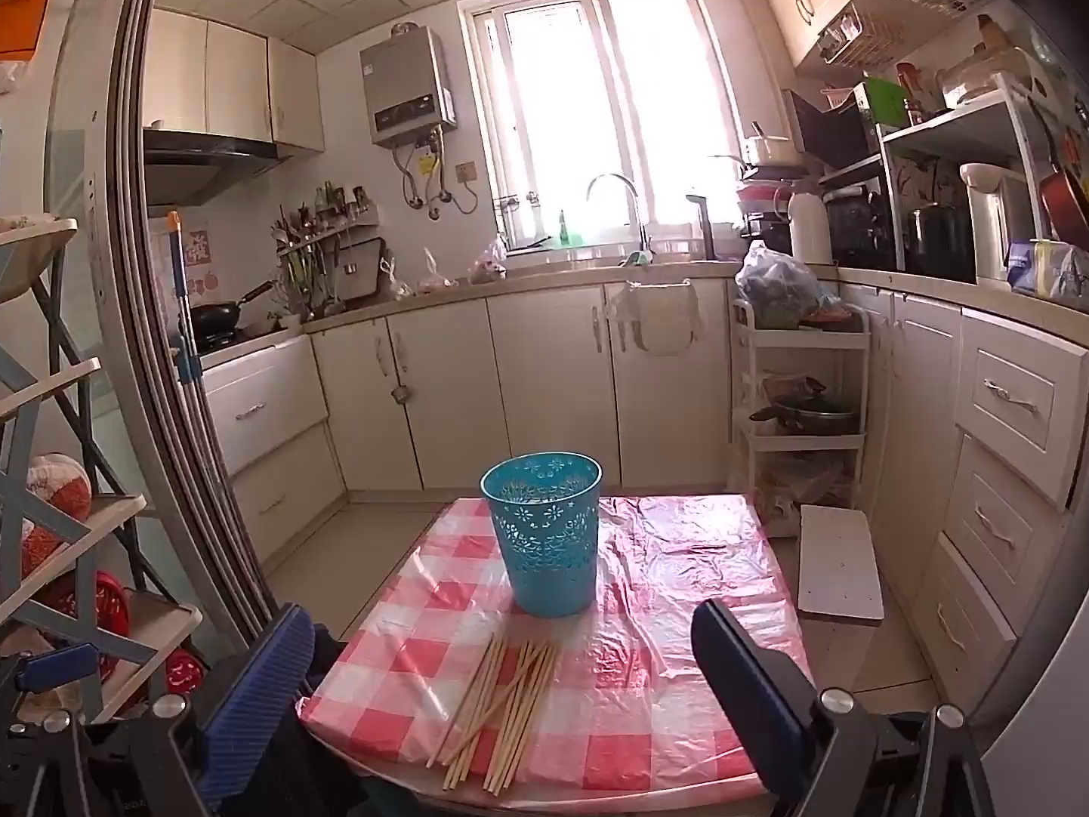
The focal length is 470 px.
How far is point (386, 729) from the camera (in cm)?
38.7
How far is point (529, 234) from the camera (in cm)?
180.6
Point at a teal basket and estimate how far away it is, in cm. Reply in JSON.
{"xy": [538, 512], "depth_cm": 44.9}
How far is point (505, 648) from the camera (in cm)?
47.8
